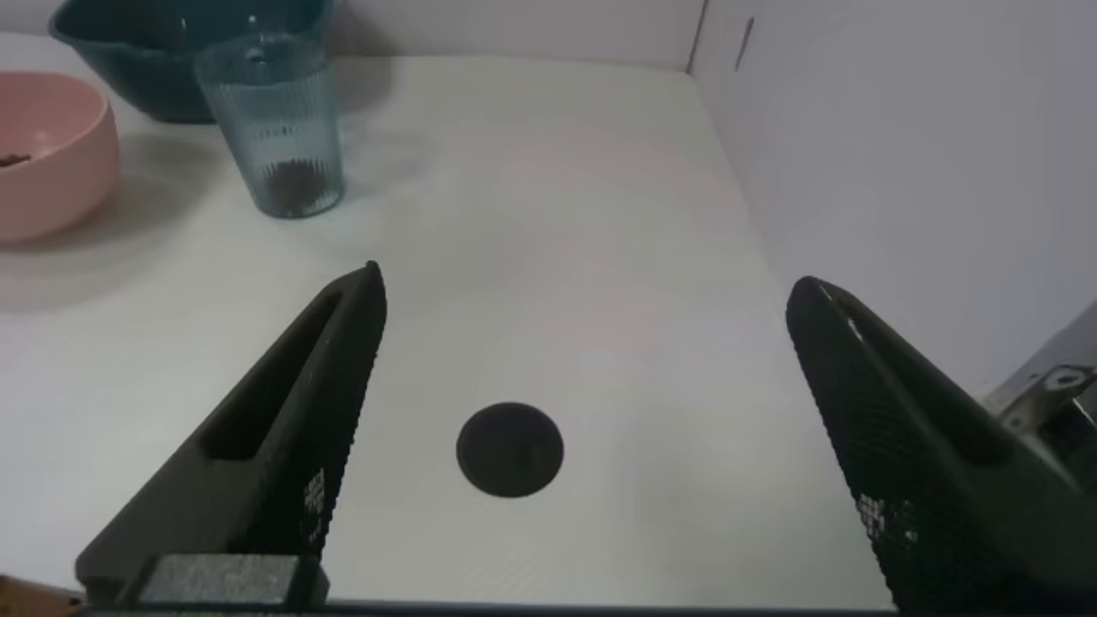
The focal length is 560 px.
**Is the strip of image to the left of the pink bowl near x=36, y=105 wider than the strip to its right?**
no

**After mirroring the image top-to-bottom, is the translucent pale-blue ribbed cup on the left or right side?**
left

